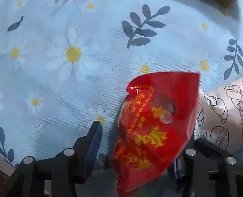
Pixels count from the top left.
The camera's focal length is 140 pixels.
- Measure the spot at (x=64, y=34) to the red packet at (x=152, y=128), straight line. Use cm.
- 11.8cm.
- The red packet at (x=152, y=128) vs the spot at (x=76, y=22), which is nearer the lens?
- The red packet at (x=152, y=128).
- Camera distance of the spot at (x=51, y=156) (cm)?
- 11.7cm.
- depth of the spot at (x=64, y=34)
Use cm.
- 12.4cm.
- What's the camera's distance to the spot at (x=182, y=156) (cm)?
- 7.6cm.
